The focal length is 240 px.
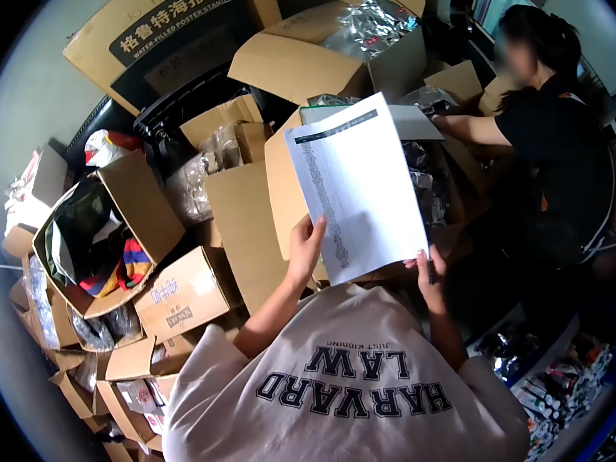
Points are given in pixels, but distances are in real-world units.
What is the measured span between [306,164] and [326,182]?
1.92 inches

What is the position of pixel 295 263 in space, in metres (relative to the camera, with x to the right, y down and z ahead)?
(-0.021, 0.052, 0.380)

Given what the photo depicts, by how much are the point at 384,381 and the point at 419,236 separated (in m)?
0.251

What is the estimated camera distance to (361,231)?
42.3 cm

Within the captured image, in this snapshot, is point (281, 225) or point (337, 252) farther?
point (281, 225)

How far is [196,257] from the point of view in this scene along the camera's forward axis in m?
0.679

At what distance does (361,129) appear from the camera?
14.75 inches

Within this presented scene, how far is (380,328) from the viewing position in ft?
1.081

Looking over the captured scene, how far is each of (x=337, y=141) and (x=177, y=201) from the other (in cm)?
63.6

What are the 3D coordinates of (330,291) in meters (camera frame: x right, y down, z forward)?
(0.040, 0.109, 0.413)

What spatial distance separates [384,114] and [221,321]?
2.764 feet

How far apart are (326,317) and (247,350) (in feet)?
0.449

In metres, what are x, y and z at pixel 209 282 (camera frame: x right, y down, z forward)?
(-0.298, 0.153, 0.660)

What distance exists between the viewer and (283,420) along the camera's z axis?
0.537ft

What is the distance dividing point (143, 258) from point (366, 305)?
2.448ft

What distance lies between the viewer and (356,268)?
411mm

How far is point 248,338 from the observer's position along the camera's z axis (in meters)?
0.346

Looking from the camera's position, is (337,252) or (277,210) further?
(277,210)

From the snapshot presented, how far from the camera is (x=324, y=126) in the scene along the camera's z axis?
0.411 meters

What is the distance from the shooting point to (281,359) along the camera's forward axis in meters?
0.249
